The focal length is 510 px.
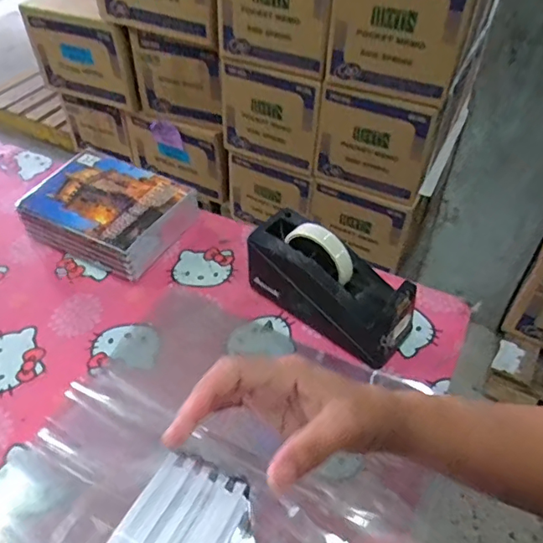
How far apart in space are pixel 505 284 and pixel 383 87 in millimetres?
692

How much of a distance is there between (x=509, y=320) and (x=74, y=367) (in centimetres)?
123.7

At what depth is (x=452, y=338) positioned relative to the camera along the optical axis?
2.019 ft

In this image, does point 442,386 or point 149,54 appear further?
point 149,54

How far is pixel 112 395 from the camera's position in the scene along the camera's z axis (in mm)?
560

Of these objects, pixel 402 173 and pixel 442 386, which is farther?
pixel 402 173

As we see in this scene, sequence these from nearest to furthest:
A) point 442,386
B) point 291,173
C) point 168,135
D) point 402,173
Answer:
point 442,386, point 402,173, point 291,173, point 168,135

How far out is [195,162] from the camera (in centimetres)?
182.3

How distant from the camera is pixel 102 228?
66.3 centimetres

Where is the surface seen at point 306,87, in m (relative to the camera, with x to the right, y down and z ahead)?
(0.091, -0.482, 1.337)

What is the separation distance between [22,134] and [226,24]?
4.872 feet

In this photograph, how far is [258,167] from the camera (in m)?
1.604

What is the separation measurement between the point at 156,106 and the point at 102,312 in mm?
1274

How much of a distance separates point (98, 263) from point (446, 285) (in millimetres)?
1262

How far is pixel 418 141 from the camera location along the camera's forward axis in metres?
1.261

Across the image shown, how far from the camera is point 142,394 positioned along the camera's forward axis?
0.565 metres

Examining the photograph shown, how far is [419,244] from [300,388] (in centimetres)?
140.2

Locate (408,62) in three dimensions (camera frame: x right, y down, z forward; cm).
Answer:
(31.6, -48.2, 117.6)

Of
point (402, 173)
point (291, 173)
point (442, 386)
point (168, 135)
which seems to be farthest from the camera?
point (168, 135)

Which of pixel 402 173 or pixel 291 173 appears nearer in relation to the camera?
pixel 402 173

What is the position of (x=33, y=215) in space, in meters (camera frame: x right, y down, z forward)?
(-0.324, -0.076, 0.694)

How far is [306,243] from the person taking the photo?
23.20 inches

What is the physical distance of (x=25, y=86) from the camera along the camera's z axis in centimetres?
229.2
